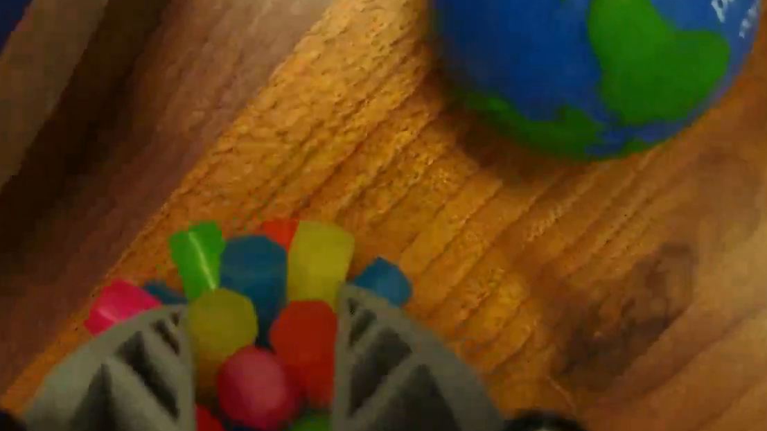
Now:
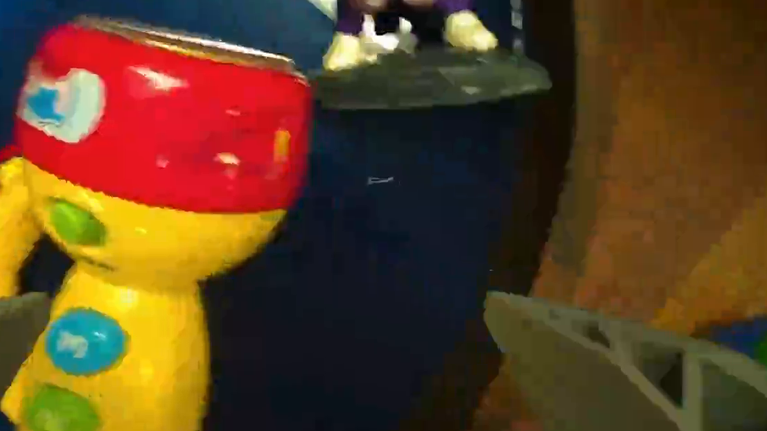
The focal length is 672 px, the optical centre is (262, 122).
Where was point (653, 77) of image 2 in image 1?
out of view
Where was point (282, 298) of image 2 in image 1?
out of view
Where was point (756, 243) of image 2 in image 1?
out of view
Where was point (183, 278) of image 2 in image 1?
out of view
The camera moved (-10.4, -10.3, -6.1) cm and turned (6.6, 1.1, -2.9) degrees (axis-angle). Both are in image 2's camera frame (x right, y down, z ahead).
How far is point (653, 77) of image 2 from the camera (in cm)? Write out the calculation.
In image 1: out of view, so can't triangulate
Estimated depth ≈ 23.0 cm
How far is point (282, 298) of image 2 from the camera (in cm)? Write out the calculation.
In image 1: out of view, so can't triangulate
Estimated depth ≈ 22.6 cm
